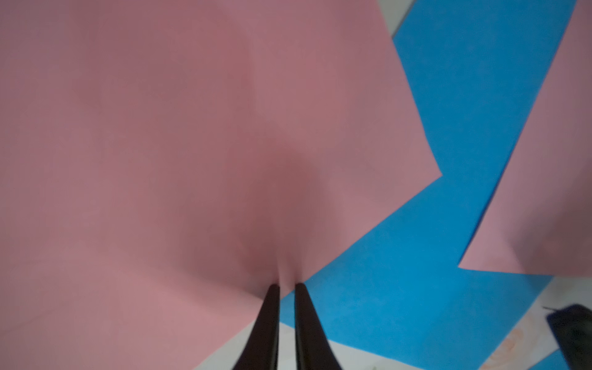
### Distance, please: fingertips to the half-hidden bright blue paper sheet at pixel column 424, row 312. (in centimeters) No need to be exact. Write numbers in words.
nine centimetres

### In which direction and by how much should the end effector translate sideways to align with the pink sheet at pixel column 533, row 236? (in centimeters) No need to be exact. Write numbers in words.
fourteen centimetres to the right

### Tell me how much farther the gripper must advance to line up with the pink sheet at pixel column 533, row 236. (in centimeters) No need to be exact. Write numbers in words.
three centimetres

